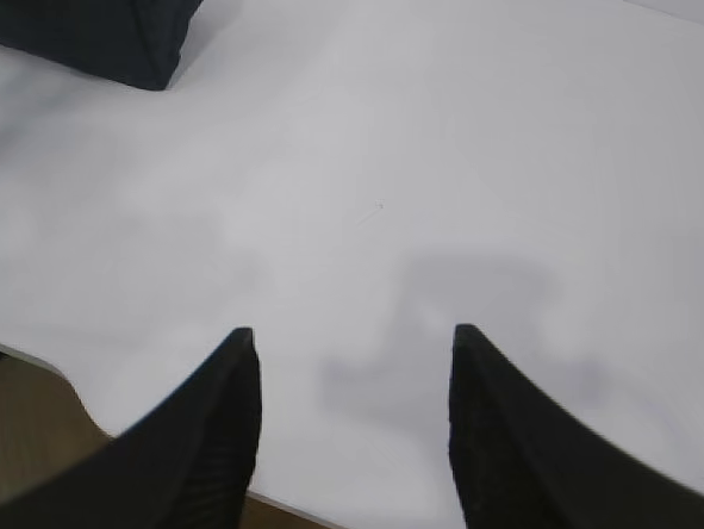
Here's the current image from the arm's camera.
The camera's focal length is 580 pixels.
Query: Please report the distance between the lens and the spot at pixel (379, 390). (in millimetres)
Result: 361 mm
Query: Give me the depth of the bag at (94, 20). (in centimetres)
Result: 41.3 cm
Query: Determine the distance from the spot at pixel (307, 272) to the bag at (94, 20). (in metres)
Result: 0.234 m
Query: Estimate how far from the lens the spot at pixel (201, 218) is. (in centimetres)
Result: 41.1 cm
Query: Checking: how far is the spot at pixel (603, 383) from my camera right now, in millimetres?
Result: 381 mm
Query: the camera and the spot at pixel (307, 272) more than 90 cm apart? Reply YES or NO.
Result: NO
